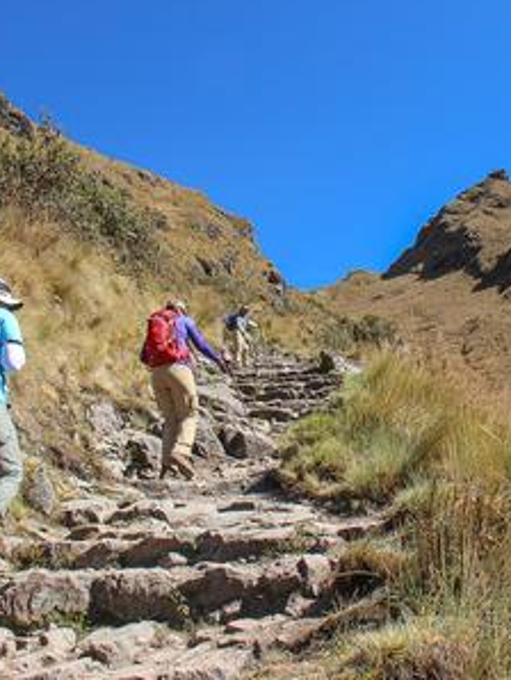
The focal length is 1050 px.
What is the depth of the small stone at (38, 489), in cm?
793.0
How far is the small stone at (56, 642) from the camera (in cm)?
541.2
